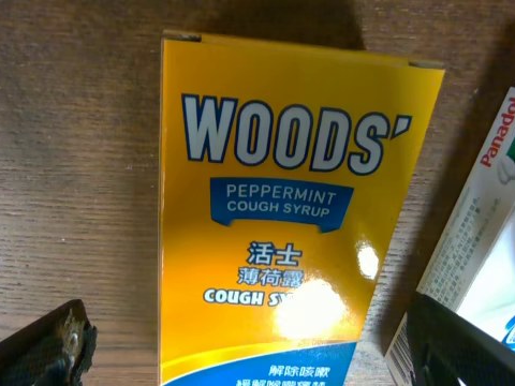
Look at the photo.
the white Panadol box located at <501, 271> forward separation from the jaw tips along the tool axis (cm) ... 2
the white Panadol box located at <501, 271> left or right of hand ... right
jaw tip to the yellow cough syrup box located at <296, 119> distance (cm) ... 6
